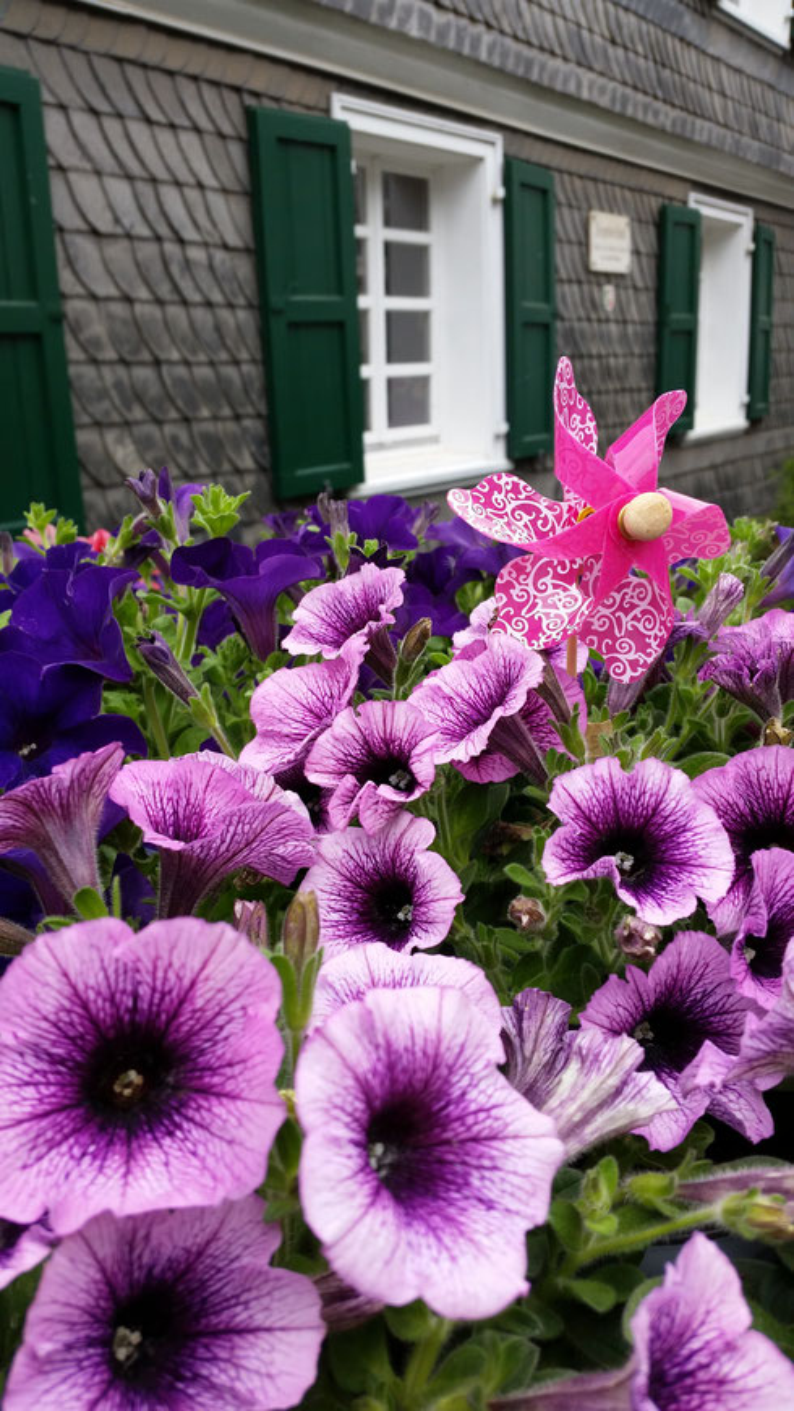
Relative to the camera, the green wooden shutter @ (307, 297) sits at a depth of 15 ft.
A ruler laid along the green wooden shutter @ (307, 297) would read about 4 ft.
